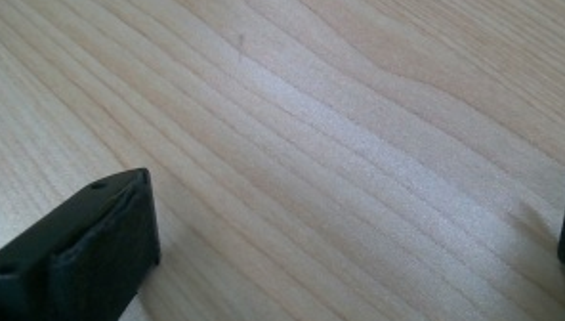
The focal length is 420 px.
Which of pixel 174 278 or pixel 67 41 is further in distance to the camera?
pixel 67 41

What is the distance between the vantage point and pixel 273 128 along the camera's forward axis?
4.41 inches

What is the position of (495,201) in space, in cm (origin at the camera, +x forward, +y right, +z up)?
(9.9, 5.3, -1.0)

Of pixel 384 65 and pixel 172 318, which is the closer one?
pixel 172 318

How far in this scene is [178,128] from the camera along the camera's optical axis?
11.4 cm

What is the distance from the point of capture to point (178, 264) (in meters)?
0.101

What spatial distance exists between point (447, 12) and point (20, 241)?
0.121 meters

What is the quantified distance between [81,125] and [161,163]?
0.026 m

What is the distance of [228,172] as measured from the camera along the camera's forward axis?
108 millimetres

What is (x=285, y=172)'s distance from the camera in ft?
0.351

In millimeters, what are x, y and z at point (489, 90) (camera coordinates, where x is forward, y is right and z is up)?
(111, 58, 20)

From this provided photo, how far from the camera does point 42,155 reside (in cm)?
11.4

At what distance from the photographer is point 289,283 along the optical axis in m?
0.097

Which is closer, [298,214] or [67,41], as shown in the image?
[298,214]

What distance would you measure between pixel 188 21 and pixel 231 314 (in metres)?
0.085

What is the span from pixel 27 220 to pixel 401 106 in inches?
3.93

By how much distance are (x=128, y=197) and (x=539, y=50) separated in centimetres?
11.6

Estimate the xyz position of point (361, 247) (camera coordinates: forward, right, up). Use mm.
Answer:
(98, 19, -21)

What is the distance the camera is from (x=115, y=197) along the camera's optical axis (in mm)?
71

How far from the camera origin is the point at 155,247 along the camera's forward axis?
0.318 ft

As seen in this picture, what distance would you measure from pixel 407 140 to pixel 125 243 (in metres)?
0.072
